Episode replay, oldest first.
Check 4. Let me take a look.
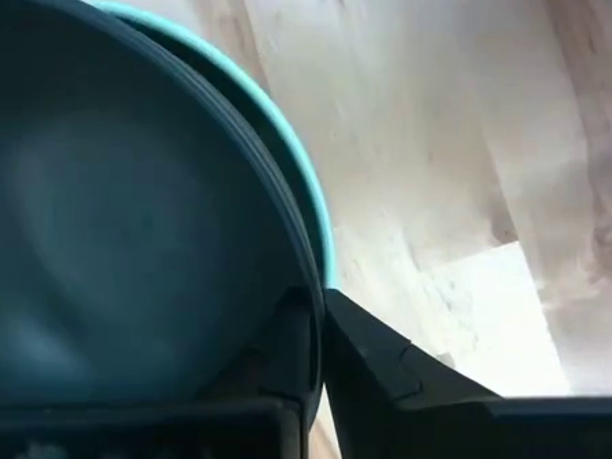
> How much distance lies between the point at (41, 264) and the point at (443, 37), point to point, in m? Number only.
0.165
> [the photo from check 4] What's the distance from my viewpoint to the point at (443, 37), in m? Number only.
0.171
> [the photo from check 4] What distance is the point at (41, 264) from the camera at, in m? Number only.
0.138
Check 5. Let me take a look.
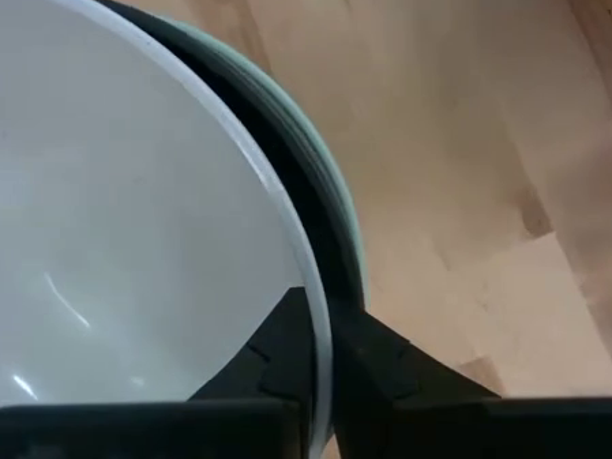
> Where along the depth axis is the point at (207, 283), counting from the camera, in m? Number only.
0.123
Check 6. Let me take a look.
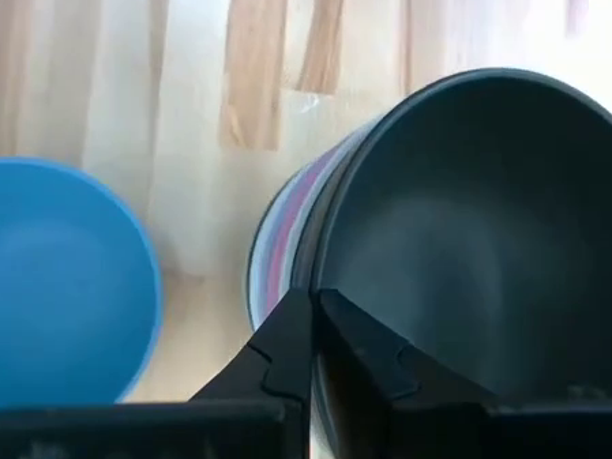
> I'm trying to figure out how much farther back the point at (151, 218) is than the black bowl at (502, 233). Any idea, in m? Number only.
0.105
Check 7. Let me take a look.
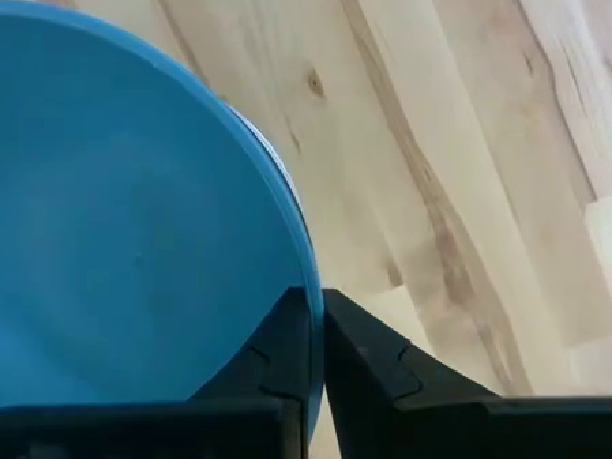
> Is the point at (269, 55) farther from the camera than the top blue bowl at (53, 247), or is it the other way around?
point at (269, 55)
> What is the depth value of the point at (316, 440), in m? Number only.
0.339
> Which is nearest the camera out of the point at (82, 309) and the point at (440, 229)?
point at (82, 309)
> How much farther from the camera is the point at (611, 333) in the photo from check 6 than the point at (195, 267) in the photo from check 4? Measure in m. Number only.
0.043
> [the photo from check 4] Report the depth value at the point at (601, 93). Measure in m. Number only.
0.170
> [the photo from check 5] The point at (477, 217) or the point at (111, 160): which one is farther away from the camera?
point at (477, 217)
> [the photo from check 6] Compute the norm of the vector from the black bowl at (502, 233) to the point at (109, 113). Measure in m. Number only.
0.256
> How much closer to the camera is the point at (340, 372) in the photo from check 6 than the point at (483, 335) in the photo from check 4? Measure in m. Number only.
0.122
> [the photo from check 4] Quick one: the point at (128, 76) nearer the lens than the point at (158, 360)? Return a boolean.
True
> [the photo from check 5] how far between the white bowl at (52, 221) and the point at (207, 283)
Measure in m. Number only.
0.050
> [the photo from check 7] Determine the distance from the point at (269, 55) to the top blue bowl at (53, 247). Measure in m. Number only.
0.217
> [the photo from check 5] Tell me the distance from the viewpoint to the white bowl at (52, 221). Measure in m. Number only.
0.126
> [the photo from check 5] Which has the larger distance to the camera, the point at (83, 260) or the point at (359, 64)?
point at (359, 64)
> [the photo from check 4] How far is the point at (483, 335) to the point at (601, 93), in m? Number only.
0.110
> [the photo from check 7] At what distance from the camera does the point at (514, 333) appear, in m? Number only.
0.331
